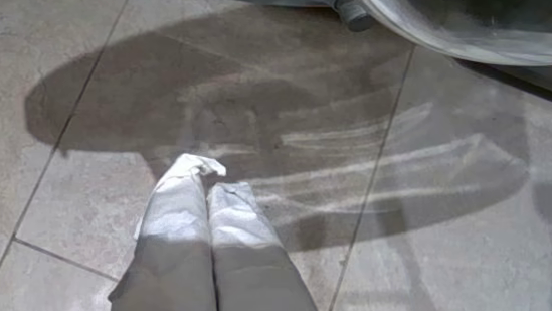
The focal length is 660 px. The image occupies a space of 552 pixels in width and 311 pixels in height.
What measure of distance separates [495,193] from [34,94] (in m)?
0.518

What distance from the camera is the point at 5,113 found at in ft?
2.262

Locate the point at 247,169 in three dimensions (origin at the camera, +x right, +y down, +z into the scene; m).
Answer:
(-0.033, 0.016, 0.723)

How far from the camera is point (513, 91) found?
0.829 meters

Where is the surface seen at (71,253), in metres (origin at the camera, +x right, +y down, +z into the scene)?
(-0.210, 0.099, 0.647)

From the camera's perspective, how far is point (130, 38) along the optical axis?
0.754m

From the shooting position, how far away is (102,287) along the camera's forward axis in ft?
2.117

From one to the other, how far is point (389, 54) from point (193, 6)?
0.234m

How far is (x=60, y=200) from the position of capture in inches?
26.23

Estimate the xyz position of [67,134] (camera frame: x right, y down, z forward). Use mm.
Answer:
(-227, -25, 696)

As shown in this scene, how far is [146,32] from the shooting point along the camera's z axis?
2.498 ft

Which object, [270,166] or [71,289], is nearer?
[71,289]

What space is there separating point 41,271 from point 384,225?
1.200ft

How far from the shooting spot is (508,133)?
31.75 inches

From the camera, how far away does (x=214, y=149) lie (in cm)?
72.5

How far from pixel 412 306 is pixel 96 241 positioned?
13.18 inches

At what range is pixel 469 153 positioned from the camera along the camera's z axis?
2.579 feet

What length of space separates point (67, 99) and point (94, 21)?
0.337 feet

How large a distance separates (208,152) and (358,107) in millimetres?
180

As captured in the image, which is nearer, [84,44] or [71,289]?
[71,289]
